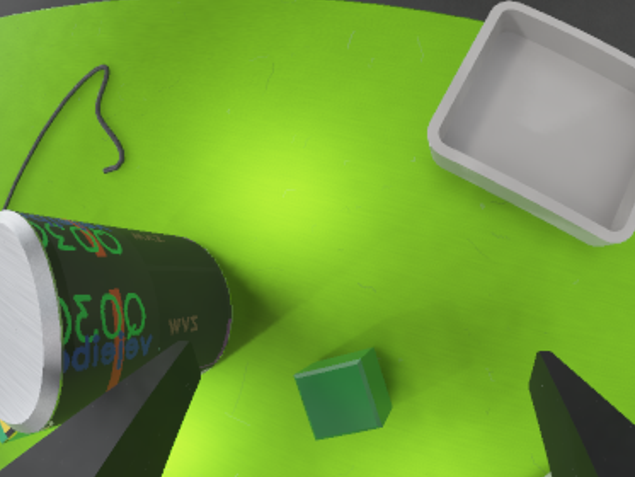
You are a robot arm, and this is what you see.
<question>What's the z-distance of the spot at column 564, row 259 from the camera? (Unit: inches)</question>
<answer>6.3 in</answer>
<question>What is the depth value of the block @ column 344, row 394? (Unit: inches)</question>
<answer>6.2 in</answer>
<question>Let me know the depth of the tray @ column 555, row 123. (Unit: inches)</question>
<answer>6.3 in</answer>
